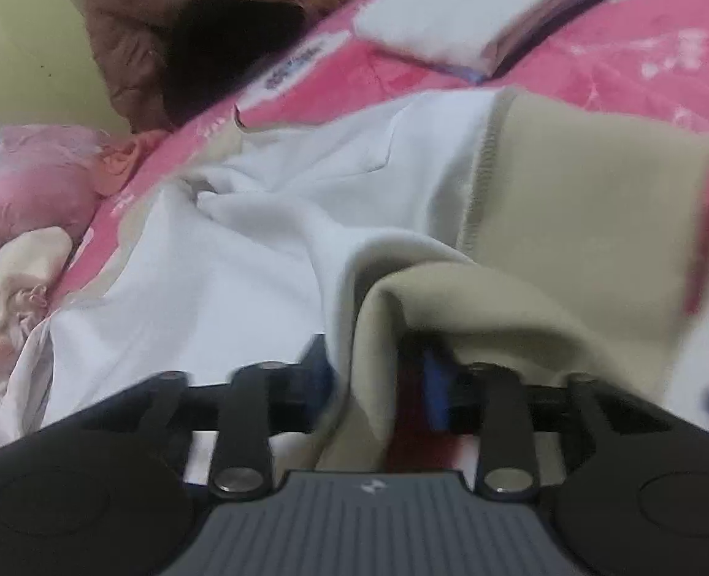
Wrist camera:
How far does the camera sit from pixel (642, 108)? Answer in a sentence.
That's 21.6 centimetres.
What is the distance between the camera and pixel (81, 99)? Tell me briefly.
Approximately 205.0 centimetres.
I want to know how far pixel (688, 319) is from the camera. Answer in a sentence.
Pixel (688, 319) sits about 13.7 centimetres away.
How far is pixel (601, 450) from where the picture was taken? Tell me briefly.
6.1 centimetres from the camera.
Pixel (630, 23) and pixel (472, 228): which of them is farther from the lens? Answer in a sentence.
That would be pixel (630, 23).
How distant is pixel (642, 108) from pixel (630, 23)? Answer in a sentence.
It's about 13.3 centimetres.
